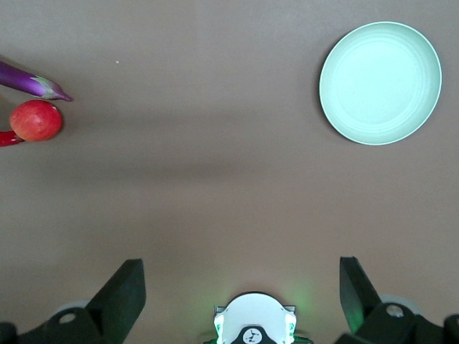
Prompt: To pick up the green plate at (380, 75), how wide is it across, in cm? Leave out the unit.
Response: 23

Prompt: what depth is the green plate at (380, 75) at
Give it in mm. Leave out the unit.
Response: 620

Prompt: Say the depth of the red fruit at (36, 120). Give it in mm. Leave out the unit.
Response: 589

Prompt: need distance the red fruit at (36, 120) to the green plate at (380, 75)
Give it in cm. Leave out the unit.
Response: 63

